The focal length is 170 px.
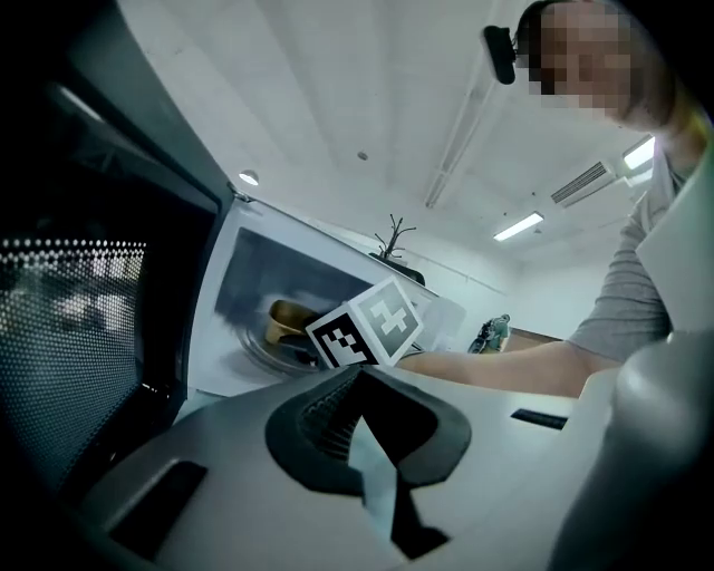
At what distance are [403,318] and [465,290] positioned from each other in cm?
444.7

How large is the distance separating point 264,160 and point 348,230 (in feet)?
12.960

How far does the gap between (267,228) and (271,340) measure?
21.7 cm

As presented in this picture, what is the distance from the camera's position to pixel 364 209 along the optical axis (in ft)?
13.661

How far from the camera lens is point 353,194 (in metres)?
4.184

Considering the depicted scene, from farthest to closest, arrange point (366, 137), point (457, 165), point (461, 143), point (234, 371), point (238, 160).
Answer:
point (238, 160) → point (366, 137) → point (457, 165) → point (461, 143) → point (234, 371)

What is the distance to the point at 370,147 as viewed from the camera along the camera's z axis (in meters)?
2.898

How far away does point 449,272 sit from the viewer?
3.839 metres

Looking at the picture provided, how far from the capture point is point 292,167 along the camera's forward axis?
14.451 ft

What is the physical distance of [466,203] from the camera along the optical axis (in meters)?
3.165

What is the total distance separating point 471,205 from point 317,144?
382.8 centimetres

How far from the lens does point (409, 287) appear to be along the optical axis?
0.264 meters

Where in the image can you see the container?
(289, 320)

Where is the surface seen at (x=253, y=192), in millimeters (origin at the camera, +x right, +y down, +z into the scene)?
(-3484, -3036, 4666)

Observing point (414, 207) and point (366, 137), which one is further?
point (414, 207)

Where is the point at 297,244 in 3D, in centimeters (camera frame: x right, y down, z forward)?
(-6.7, -4.2, 17.5)

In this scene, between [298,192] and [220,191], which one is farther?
[298,192]

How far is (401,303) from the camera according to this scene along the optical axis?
0.158 m
